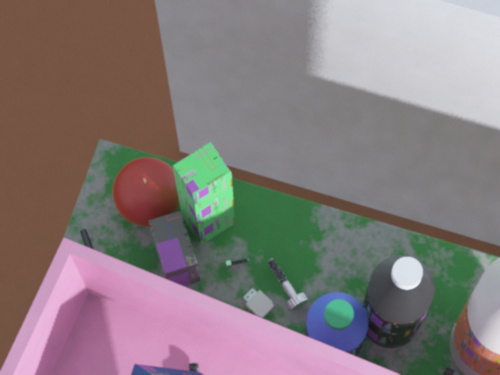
Question: How much distance separates the camera from the bolt located at x=287, y=287?
Answer: Approx. 1.66 metres

Question: How much distance separates the camera from the spot at x=41, y=148?
Answer: Approx. 2.43 metres

Question: How much distance separates the camera from the box located at x=175, y=249?
Answer: Approx. 1.61 metres

Question: How much distance separates the camera from the plug located at x=258, y=303?
Answer: Approx. 1.67 metres

Question: How much distance separates the camera from the spot at x=179, y=217?
Answer: Approx. 1.63 metres

Question: How much distance separates the camera from the spot at x=150, y=149?
Answer: Approx. 2.43 metres

Question: how far away is the spot at x=1, y=180 from the camera in this shot
Answer: Approx. 2.41 metres

Question: Estimate the distance between the camera and the spot at x=311, y=192.
Answer: Approx. 2.40 metres

